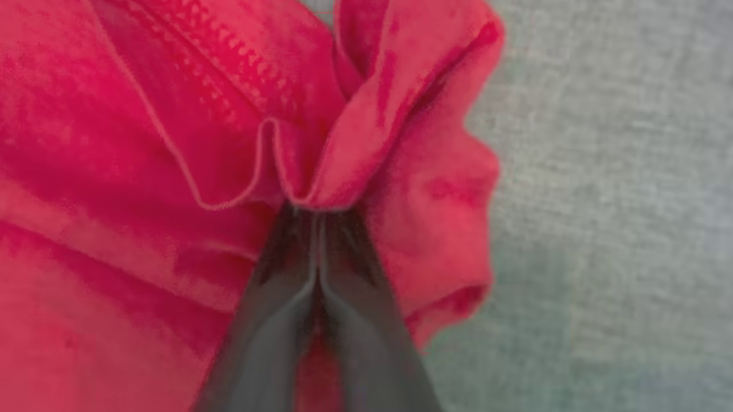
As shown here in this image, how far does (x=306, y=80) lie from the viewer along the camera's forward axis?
0.09 meters

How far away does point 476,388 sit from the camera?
109mm

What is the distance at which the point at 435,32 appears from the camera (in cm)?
8.4

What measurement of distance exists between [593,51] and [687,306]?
5.1cm

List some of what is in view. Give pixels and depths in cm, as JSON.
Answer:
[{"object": "red hem", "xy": [415, 52], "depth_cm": 8.4}]

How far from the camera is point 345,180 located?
0.09 m

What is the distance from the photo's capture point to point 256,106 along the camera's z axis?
3.65 inches

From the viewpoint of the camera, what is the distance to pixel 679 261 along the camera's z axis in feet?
0.34

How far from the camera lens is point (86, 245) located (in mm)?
102

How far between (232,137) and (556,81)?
0.06 m

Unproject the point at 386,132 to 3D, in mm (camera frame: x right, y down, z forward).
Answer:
(3, -12, 86)

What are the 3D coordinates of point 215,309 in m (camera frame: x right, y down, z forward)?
(-0.031, 0.021, 0.105)

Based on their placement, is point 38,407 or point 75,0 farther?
point 38,407

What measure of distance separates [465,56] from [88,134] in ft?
0.24

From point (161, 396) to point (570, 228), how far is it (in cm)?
8.9

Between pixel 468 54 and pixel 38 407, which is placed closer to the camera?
pixel 468 54

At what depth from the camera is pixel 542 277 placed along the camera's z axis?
103 mm
